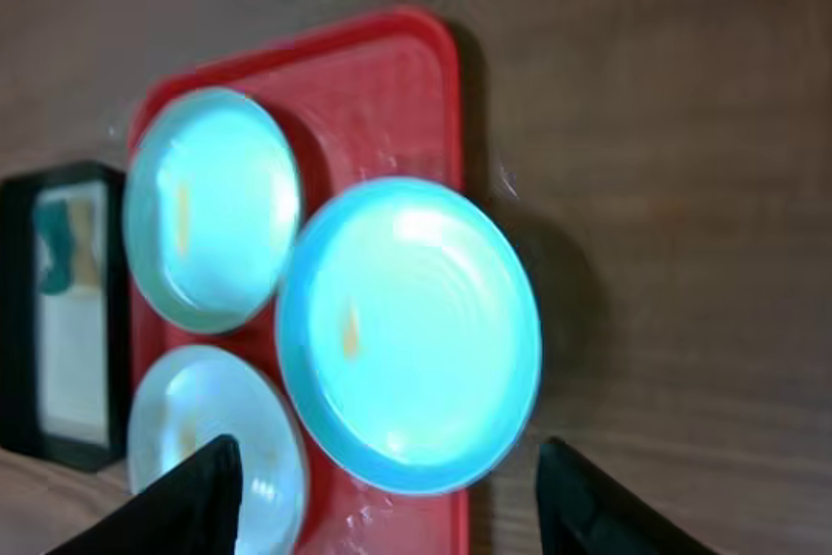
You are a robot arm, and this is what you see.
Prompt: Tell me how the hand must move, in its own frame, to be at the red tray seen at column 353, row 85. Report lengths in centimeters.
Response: 2.6cm left, 4.8cm up and 29.3cm forward.

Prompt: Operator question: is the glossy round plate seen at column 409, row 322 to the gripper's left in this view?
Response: No.

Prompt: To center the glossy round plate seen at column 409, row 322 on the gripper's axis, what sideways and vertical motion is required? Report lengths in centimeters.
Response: 1.2cm right and 8.7cm down.

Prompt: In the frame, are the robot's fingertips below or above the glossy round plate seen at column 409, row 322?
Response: Below.

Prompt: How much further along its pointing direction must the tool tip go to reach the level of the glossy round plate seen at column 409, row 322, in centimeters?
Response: Approx. 20.3cm.

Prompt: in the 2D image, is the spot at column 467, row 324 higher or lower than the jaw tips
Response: Higher.

